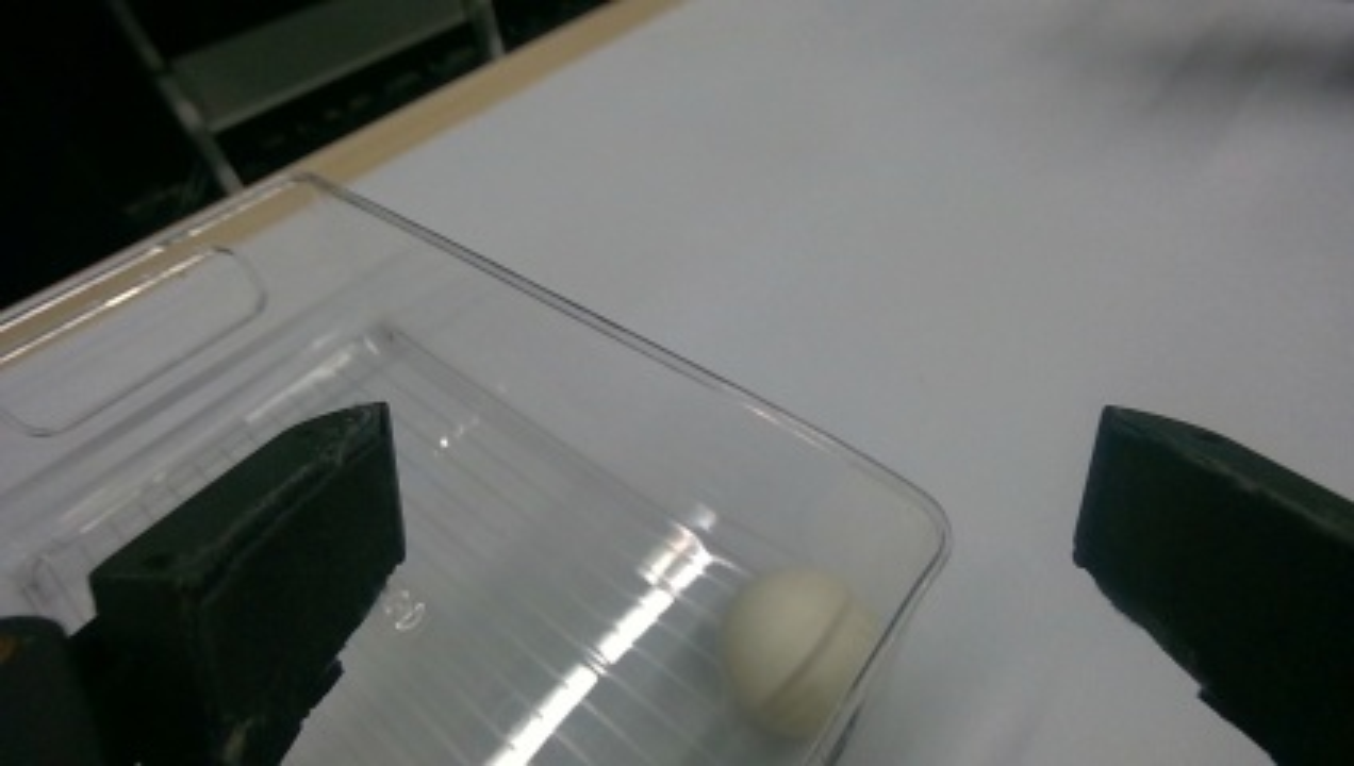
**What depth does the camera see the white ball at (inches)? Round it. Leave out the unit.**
6

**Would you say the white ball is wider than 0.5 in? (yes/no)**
Yes

